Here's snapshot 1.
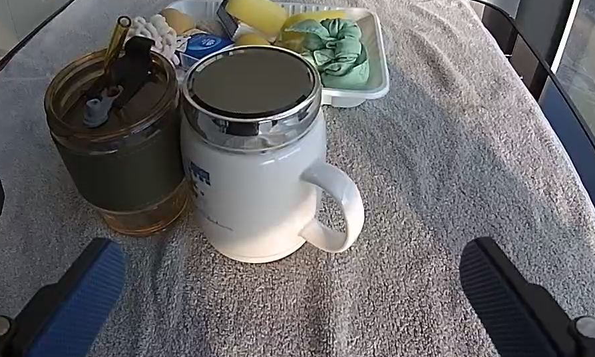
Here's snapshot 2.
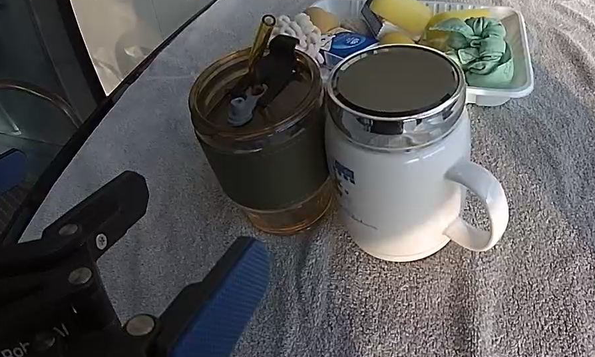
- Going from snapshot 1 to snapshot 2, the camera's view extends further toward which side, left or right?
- left
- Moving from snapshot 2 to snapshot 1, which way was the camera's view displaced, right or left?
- right
